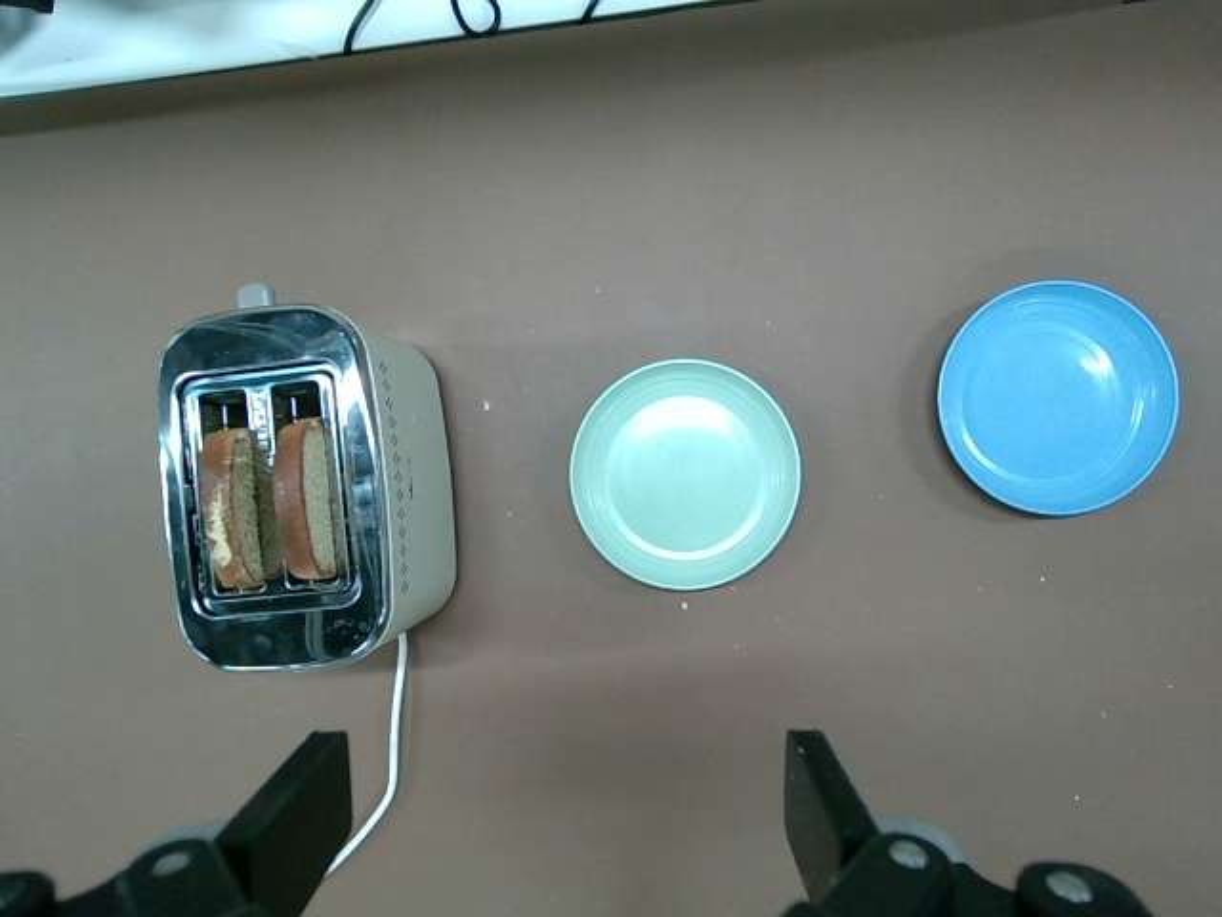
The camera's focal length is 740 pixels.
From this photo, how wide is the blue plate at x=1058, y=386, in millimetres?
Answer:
194 millimeters, roughly.
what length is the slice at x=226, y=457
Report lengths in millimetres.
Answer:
I'd say 101 millimeters.
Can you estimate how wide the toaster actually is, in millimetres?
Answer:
Maybe 214 millimeters.
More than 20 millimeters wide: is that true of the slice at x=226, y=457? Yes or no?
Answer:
yes
